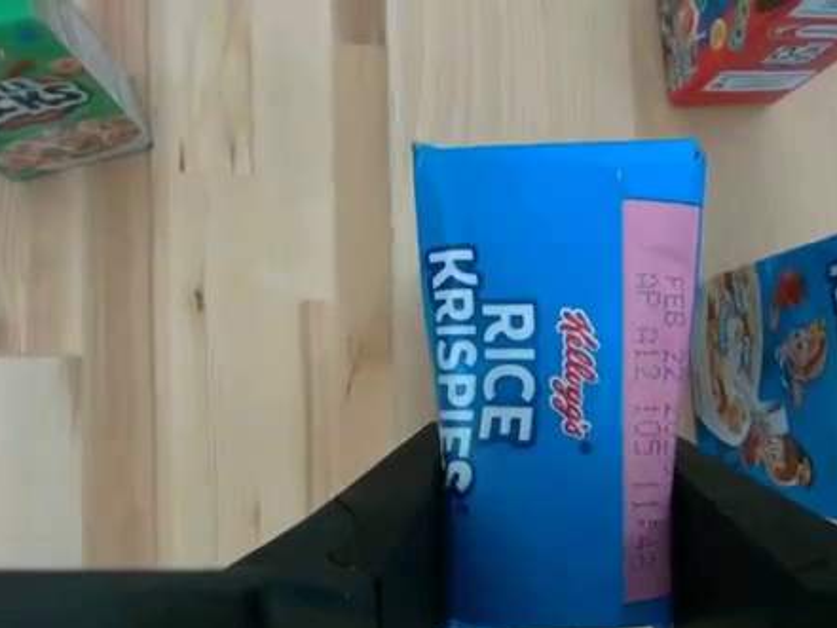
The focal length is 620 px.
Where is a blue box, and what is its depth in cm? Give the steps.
Position in the image: (558, 224)
Endpoints: (435, 390), (683, 384)
Size in the image = sqrt((683 - 435)^2 + (390 - 384)^2) = 248 px
True size ≈ 3.3 cm
Depth = focal length * true size / size in the image = 620 * 3.3 / 248 = 8.2 cm
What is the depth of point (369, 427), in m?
0.347
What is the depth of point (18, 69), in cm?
23.3
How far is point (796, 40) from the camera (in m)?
0.187
